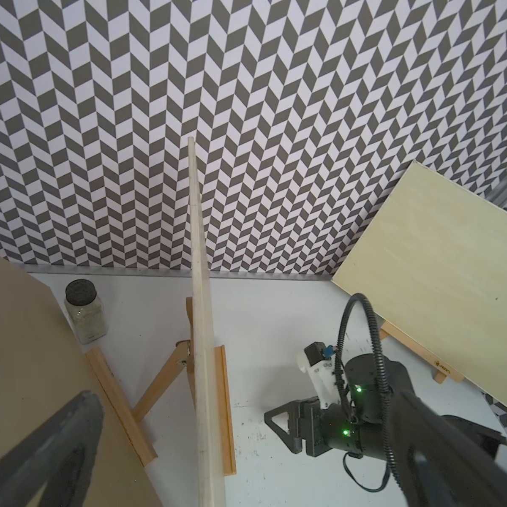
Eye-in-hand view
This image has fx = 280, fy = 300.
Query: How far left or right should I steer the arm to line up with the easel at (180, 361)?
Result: Looks like 0.055 m left.
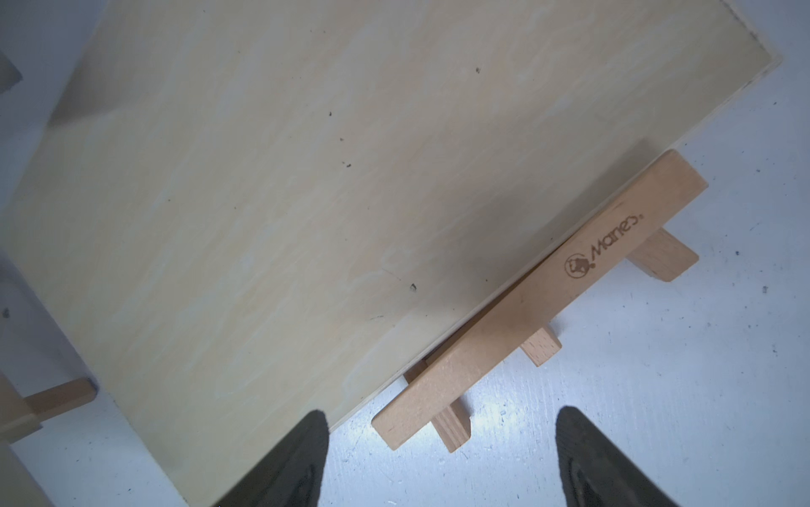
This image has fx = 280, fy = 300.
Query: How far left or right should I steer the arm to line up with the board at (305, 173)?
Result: Looks like 0.076 m left.
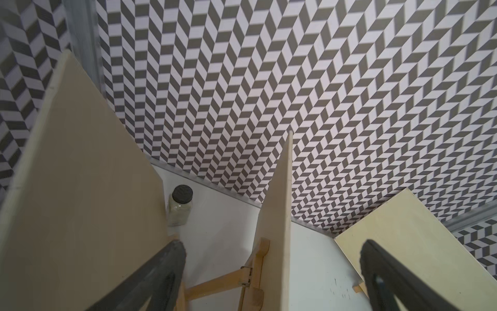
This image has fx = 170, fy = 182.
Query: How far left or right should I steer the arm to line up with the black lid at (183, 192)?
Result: Looks like 0.185 m left.
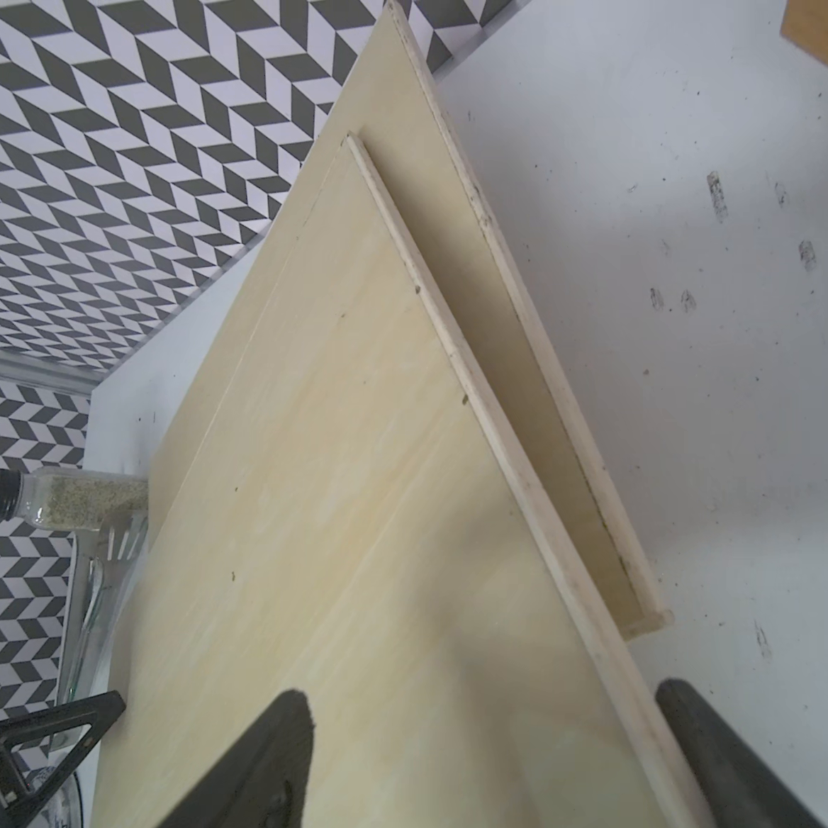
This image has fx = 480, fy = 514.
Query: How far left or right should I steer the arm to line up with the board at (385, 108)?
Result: Looks like 0.024 m left.
